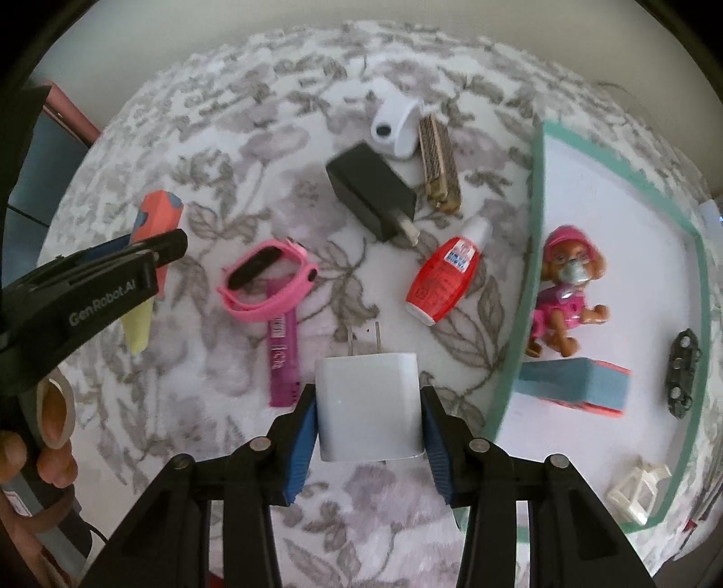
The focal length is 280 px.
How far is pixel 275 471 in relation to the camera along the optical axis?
0.222 ft

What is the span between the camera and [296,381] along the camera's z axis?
6.25 inches

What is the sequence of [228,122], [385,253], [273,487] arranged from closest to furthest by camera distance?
1. [273,487]
2. [385,253]
3. [228,122]

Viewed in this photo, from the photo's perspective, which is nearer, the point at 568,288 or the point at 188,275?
the point at 568,288

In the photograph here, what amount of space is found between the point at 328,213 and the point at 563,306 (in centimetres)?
16.0

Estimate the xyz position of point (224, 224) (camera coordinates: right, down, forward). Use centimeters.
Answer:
(-11.3, -7.5, 19.2)

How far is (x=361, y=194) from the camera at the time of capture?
14.1cm

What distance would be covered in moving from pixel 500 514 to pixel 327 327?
0.140 meters

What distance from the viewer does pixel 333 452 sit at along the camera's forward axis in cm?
9.8

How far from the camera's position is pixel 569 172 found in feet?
0.535

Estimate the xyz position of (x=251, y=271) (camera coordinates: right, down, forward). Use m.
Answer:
(-0.076, -0.031, 0.172)

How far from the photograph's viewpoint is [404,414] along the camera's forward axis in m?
0.099

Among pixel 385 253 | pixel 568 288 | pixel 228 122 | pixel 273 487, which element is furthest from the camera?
pixel 228 122

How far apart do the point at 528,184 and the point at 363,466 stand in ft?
0.764

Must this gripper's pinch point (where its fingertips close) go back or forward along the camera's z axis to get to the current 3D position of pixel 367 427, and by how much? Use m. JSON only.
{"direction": "back", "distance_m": 0.030}

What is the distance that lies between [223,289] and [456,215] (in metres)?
0.162

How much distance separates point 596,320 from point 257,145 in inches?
11.58

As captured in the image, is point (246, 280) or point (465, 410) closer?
point (465, 410)

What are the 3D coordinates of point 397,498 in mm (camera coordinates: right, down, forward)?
(19, 112, 146)

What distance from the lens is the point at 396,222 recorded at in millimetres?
150

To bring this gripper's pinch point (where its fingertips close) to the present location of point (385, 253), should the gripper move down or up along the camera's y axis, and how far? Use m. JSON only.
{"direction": "up", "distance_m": 0.077}

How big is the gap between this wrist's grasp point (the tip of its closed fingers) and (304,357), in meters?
0.056

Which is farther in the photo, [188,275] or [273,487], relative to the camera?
[188,275]

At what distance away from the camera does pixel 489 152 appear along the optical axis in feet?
0.586

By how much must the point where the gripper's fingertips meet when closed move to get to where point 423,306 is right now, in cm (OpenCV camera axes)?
(2.9, -4.3, 1.7)

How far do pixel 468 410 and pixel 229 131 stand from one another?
32.6 cm

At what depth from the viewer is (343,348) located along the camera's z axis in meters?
0.166
